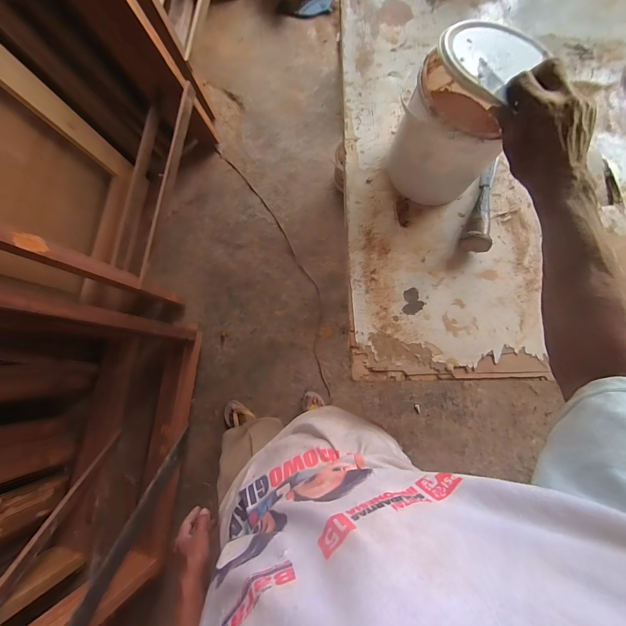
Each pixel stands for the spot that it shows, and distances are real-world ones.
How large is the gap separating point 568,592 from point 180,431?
4.366 feet

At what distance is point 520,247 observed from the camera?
57.1cm

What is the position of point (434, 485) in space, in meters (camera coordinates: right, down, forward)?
(0.116, 0.163, 0.300)

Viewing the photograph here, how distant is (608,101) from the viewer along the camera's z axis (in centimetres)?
62.4

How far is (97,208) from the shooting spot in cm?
129.1

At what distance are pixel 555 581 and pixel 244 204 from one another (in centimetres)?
155.4

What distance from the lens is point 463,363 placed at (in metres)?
0.532

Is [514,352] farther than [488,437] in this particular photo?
No

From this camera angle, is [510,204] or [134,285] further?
[134,285]

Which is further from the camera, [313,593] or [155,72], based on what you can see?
[155,72]

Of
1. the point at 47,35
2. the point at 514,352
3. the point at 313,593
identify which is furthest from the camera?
the point at 47,35

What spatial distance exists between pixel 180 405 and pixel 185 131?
113.4cm

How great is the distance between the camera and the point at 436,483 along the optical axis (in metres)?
0.300

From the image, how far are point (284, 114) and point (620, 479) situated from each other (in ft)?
6.179

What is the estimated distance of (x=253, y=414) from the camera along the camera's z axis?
1303 mm

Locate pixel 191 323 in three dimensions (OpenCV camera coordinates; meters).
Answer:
(-0.540, 0.042, 1.355)

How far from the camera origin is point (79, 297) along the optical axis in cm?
117.9

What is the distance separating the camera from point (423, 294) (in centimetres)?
55.3

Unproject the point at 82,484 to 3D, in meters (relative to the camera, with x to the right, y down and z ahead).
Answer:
(-0.851, 0.629, 1.152)

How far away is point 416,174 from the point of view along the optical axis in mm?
524

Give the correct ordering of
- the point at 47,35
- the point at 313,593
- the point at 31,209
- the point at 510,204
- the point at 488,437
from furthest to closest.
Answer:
the point at 488,437
the point at 31,209
the point at 47,35
the point at 510,204
the point at 313,593

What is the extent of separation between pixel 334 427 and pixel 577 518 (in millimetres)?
344

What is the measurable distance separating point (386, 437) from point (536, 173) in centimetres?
45.4
